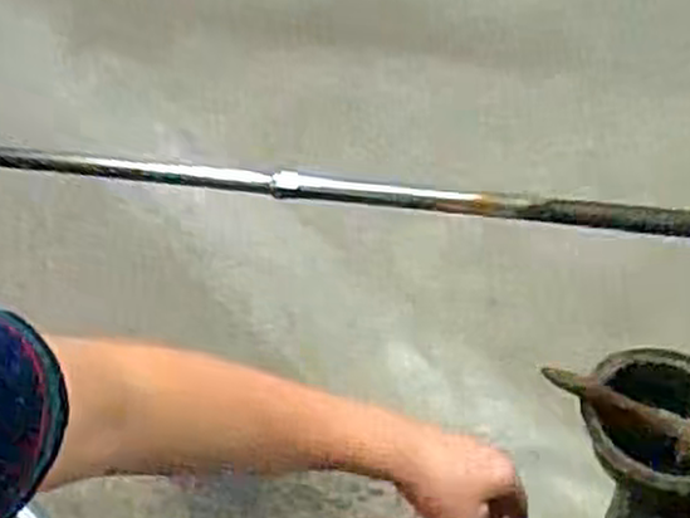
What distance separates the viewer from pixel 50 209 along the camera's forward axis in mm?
1981

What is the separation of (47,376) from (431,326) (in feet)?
4.713

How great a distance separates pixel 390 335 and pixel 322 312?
145 millimetres

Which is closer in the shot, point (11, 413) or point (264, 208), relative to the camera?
point (11, 413)

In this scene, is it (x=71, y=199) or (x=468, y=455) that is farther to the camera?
(x=71, y=199)

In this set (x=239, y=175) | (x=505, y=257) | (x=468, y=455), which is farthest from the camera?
(x=505, y=257)

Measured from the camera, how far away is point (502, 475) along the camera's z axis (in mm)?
599

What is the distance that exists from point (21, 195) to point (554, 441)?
1.131m

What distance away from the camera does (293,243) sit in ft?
6.279

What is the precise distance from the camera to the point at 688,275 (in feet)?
4.932

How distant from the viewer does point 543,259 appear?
1523 mm

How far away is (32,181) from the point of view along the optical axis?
6.281 feet

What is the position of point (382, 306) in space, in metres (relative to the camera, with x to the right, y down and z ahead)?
(0.074, 0.092, 1.856)

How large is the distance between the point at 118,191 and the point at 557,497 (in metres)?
1.021

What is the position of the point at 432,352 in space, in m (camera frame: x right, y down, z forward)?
(0.167, 0.177, 1.803)

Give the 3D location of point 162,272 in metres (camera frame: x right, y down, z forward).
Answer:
(-0.361, 0.028, 1.934)

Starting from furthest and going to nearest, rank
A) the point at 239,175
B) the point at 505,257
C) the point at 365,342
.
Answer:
the point at 365,342 > the point at 505,257 > the point at 239,175

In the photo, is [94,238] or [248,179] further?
[94,238]

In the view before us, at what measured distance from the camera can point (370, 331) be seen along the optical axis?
184.7 cm

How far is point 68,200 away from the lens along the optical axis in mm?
1978

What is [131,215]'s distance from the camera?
1.964m

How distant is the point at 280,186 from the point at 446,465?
0.246 metres

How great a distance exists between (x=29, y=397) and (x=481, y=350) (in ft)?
4.653
